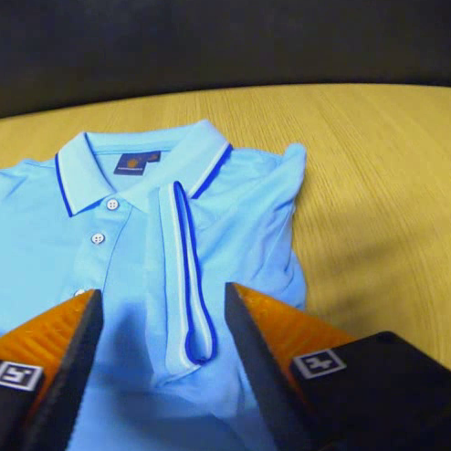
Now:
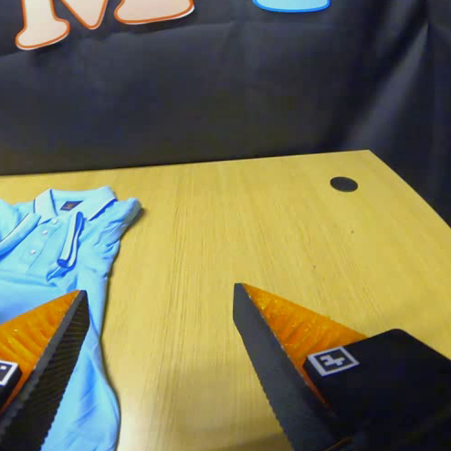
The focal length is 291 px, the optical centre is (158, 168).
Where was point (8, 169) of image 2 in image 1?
[7, 110]
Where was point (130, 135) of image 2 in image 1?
[226, 40]
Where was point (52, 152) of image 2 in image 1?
[82, 74]
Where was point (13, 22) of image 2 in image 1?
out of view
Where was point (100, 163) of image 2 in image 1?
[164, 86]
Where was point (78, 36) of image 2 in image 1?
out of view
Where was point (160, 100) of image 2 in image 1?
out of view
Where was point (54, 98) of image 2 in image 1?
out of view
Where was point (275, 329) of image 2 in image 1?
on the gripper
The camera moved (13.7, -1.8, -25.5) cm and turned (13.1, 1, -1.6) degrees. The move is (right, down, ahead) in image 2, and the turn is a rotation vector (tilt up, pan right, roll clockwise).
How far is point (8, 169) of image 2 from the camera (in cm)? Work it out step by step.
Match in image 1: (7, 110)
Lens distortion: too large to triangulate
Depth by eye ≈ 66.4 cm
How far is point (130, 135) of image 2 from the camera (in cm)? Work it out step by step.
Match in image 1: (226, 40)
Lens distortion: too large to triangulate
Depth by eye ≈ 59.6 cm
